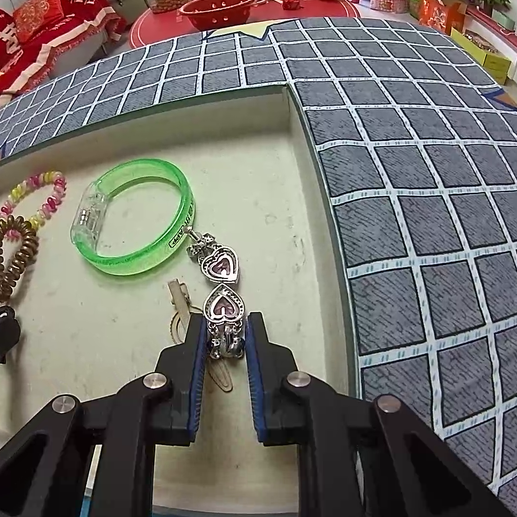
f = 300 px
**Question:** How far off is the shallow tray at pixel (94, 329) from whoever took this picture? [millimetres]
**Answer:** 144 mm

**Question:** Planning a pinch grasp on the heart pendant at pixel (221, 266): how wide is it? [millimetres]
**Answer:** 18 mm

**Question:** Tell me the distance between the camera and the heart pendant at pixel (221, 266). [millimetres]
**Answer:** 142 mm

